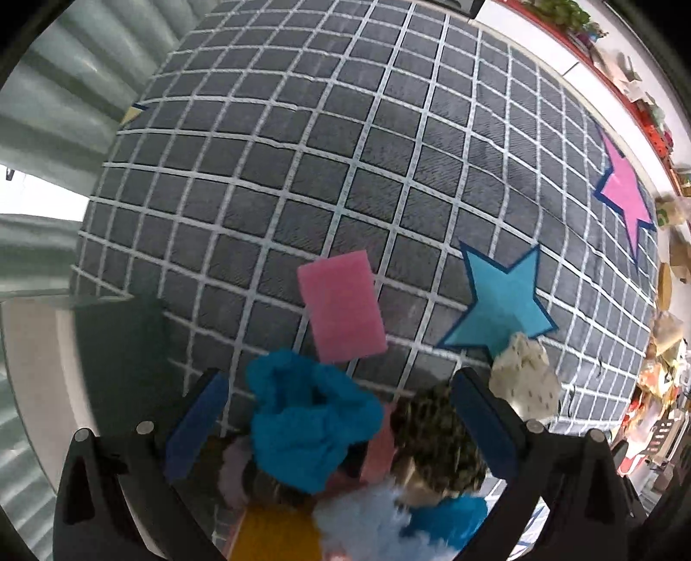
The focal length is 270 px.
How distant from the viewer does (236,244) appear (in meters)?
0.18

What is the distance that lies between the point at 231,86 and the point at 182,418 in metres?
0.25

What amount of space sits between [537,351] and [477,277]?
0.08 m

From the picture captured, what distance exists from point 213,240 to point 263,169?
2.53 inches

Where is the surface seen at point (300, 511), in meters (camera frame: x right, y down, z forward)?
(-0.028, 0.157, 0.142)

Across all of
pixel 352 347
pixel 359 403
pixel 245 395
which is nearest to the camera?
pixel 359 403

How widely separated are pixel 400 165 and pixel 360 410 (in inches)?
6.60

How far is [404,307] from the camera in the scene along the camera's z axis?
185 mm

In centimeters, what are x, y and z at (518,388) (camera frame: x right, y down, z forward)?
(12.6, 6.6, 14.7)

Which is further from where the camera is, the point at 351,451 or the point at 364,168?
the point at 364,168

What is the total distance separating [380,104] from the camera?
174mm

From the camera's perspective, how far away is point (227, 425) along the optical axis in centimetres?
18.8

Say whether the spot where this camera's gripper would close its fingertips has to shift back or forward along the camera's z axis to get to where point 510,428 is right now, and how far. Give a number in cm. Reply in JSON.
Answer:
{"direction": "back", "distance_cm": 6.9}

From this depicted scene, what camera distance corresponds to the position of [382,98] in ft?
0.57

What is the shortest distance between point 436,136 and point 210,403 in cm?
23.1

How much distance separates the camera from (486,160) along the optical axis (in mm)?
178

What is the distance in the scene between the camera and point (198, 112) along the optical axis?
6.70 inches

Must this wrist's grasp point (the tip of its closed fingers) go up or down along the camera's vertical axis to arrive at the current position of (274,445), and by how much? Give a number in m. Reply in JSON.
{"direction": "down", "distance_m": 0.044}

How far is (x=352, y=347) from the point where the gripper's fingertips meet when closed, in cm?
3.7

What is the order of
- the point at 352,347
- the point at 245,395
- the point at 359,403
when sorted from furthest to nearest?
the point at 245,395
the point at 352,347
the point at 359,403

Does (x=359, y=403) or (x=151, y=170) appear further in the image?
(x=151, y=170)

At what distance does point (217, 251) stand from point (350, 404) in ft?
0.46

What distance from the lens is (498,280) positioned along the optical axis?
185 millimetres

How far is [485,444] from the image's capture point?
0.231 ft

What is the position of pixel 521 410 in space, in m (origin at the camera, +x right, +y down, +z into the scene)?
(0.131, 0.084, 0.144)

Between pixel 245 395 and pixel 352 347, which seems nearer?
pixel 352 347

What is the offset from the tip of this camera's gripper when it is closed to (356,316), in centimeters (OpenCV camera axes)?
(1.1, -2.1, 3.4)
